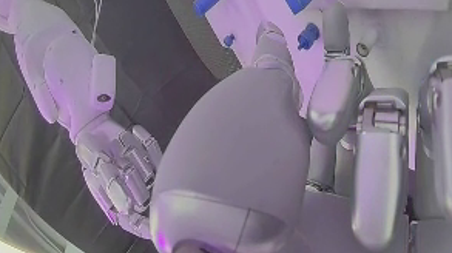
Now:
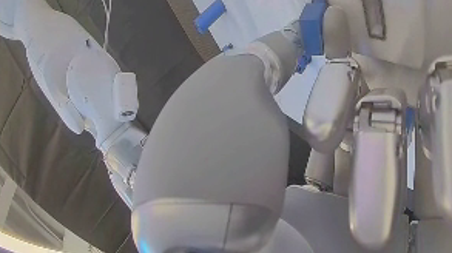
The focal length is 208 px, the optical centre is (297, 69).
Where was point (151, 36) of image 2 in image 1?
[153, 43]
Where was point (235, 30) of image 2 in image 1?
[236, 15]
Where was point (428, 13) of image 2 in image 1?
out of view
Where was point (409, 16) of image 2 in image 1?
out of view
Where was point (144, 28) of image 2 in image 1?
[145, 35]
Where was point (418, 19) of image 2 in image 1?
out of view
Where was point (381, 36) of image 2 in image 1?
out of view
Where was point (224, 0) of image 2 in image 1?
out of view
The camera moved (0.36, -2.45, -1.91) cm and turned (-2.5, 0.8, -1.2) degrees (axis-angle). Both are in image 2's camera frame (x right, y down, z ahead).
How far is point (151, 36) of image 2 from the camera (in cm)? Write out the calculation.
Match in image 1: (153, 43)
Lens distortion: too large to triangulate
Depth by eye ≈ 92.4 cm
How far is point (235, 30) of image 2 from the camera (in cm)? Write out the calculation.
Match in image 1: (236, 15)
Lens distortion: too large to triangulate
Depth by eye ≈ 25.4 cm
